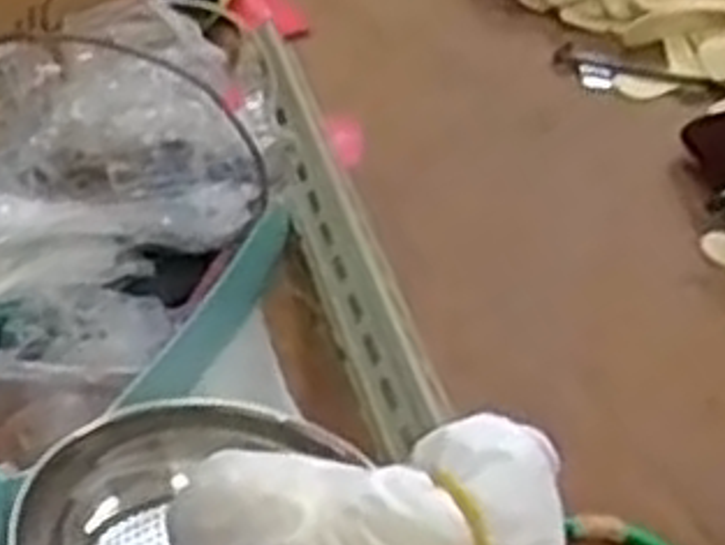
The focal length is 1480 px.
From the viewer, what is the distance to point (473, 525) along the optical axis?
17.24 inches

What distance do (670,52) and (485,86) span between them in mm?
152

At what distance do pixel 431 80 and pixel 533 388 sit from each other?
14.31 inches

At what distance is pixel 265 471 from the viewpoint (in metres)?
0.438

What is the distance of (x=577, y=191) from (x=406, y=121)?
0.438 feet

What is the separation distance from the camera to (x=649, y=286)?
926mm

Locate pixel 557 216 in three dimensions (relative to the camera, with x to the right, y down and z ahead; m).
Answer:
(0.119, -0.035, 0.971)

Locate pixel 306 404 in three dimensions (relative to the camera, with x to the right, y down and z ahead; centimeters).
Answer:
(-3.2, 7.4, 83.9)

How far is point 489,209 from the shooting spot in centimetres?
96.8

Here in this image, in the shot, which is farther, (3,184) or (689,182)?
(689,182)

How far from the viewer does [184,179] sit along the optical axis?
74.6 cm

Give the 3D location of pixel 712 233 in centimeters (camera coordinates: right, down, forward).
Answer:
(21.6, -2.4, 99.5)

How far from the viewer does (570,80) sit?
43.90 inches

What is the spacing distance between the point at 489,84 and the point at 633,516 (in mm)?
398

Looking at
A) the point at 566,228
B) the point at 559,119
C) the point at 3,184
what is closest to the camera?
the point at 3,184

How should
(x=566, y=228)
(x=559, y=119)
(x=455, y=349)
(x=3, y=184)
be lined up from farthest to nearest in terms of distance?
(x=559, y=119), (x=566, y=228), (x=455, y=349), (x=3, y=184)

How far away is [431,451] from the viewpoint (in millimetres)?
452

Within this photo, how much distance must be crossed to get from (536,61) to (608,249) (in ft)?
0.777

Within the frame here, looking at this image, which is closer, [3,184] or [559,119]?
[3,184]

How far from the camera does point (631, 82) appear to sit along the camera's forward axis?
111.4cm

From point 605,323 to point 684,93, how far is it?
0.311m

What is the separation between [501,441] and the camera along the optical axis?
45.0 cm

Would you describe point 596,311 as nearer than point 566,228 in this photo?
Yes
